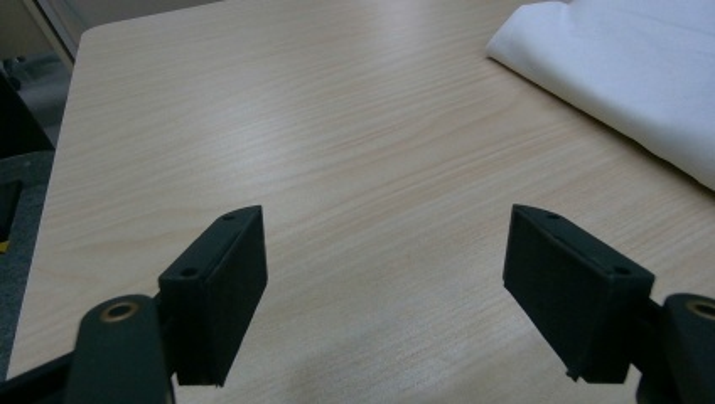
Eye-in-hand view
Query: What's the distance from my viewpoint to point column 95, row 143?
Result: 23 cm.
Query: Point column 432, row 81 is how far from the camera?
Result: 26 cm.
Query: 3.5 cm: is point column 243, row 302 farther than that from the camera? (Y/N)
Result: Y.
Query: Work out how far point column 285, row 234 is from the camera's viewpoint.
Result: 16 cm.
